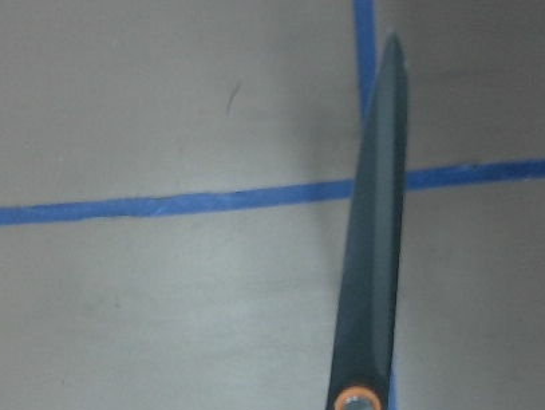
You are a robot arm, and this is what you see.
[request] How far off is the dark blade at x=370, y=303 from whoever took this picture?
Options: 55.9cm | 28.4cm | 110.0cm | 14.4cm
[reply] 14.4cm
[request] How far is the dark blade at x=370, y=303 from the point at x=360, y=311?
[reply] 0.3cm.
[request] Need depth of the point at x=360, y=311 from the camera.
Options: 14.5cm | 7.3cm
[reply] 14.5cm
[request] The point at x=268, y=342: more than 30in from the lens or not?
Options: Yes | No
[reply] No
